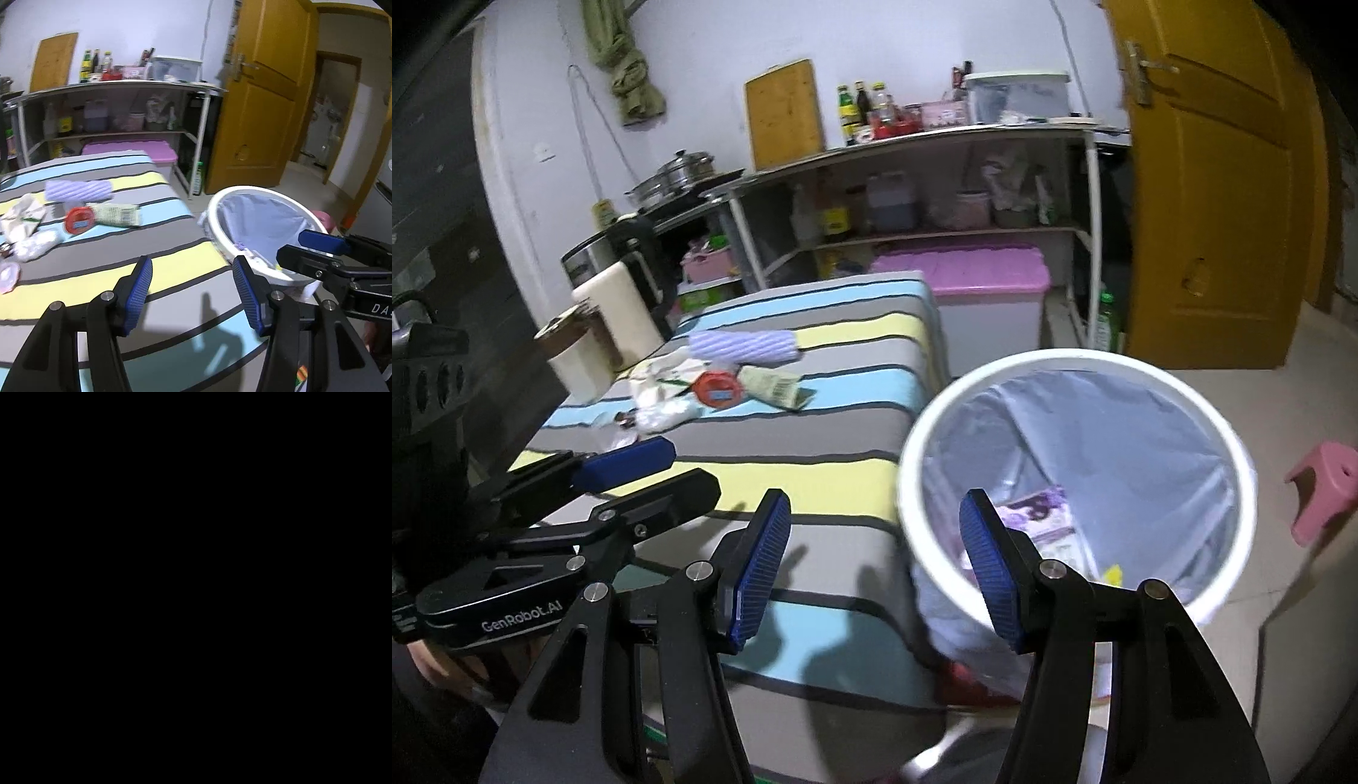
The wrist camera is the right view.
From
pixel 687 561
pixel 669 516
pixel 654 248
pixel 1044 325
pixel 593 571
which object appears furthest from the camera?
pixel 1044 325

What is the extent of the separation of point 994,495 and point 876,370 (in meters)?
0.171

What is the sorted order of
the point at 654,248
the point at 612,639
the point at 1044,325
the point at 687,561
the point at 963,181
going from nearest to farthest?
the point at 612,639 → the point at 687,561 → the point at 654,248 → the point at 963,181 → the point at 1044,325

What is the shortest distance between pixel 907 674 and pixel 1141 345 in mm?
1133

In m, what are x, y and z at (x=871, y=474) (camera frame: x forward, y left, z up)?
(0.238, 0.001, -0.045)

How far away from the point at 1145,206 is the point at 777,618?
3.550 feet

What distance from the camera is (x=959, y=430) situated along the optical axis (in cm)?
28.5

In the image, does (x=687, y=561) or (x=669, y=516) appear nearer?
(x=669, y=516)

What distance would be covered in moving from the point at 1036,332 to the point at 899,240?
61.7 cm

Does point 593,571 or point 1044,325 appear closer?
point 593,571

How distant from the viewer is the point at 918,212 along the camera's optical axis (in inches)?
44.96

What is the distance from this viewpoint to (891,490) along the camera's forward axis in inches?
9.02

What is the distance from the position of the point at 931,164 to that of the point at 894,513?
1.291 metres

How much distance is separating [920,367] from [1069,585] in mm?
285

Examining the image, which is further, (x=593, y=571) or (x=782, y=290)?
(x=782, y=290)

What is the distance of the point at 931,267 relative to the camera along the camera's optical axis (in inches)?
41.00

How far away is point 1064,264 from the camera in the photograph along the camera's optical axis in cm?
118.6

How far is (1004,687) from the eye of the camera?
18.0cm

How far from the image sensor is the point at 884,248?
1277mm

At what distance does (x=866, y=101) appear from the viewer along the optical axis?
0.972 m

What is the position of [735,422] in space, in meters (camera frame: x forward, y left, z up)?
(0.317, 0.122, -0.015)

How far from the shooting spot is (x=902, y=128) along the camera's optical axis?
2.725 ft

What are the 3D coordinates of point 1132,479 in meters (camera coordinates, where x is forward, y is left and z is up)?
(0.262, -0.227, -0.064)
